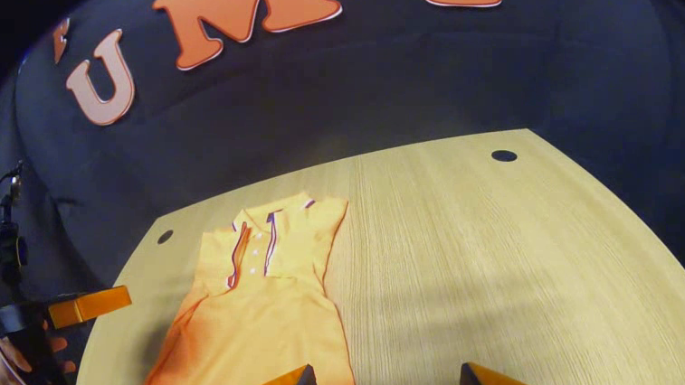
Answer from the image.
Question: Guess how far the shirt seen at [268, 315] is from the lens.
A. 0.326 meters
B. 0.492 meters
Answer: A

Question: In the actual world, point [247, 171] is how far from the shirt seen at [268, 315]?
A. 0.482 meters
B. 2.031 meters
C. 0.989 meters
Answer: A

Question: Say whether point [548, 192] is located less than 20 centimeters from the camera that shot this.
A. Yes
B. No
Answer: B

